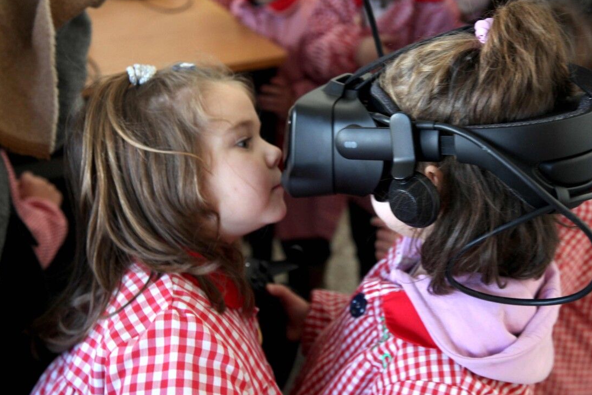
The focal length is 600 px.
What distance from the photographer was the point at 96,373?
0.76m

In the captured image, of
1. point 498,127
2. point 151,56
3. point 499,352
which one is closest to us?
point 498,127

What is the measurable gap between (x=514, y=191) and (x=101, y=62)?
108 cm

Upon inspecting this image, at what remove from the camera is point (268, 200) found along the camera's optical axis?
891mm

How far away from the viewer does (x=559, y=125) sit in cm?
59

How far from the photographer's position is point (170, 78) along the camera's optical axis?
884 mm

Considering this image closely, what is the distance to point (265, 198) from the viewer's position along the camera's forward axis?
34.7 inches

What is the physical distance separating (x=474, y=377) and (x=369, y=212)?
0.86m

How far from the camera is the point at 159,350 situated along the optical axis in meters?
0.72

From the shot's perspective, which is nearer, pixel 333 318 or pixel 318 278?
pixel 333 318

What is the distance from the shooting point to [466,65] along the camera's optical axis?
655 mm

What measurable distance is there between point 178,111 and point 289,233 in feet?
3.04

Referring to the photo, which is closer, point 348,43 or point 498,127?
point 498,127

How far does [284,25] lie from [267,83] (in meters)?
0.25

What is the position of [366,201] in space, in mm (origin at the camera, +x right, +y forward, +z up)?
(178, 1517, -9)

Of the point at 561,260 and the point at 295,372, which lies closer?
the point at 561,260

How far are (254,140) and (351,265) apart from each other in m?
1.25

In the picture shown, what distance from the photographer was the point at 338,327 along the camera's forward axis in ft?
3.09

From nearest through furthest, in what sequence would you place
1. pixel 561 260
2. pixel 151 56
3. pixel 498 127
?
pixel 498 127, pixel 561 260, pixel 151 56

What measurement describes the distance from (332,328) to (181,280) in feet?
0.95

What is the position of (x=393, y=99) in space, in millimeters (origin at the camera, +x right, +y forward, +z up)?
(113, 695, 114)

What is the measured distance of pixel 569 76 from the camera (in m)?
0.67

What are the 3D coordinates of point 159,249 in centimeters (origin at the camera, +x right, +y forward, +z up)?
(-18, 81, -7)
